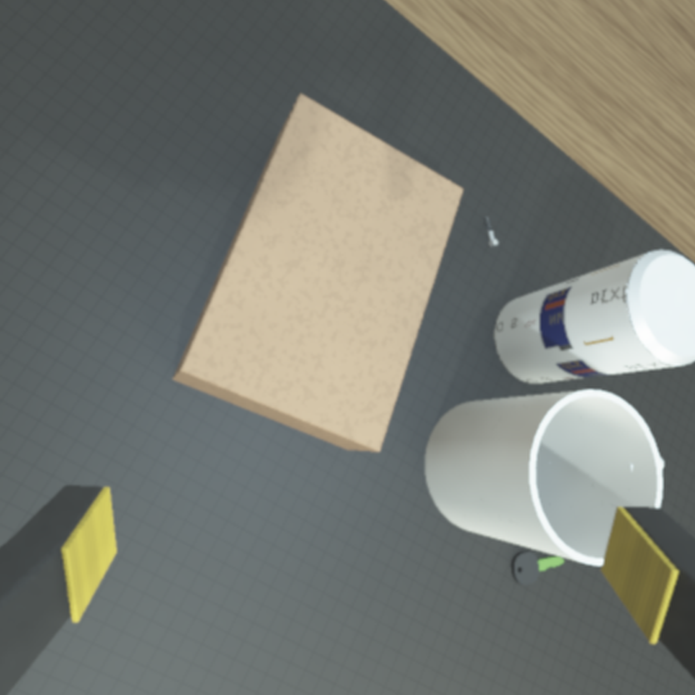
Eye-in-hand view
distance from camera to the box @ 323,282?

309 millimetres

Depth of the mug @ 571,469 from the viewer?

370 millimetres

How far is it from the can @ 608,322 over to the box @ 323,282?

163 millimetres

